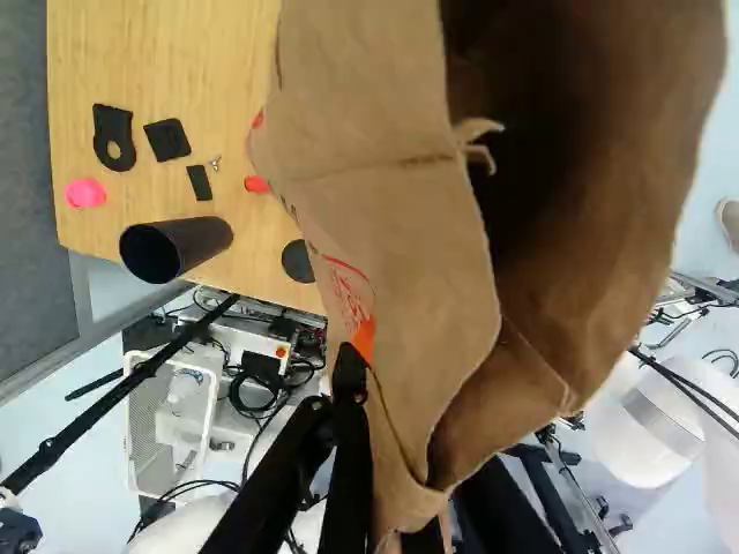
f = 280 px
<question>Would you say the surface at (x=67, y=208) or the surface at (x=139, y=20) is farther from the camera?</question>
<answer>The surface at (x=67, y=208), I'd say.</answer>
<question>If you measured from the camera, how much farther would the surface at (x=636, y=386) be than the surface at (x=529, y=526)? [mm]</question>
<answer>Something like 393 mm.</answer>
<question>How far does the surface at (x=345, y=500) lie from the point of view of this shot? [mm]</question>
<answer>Estimated at 87 mm.</answer>
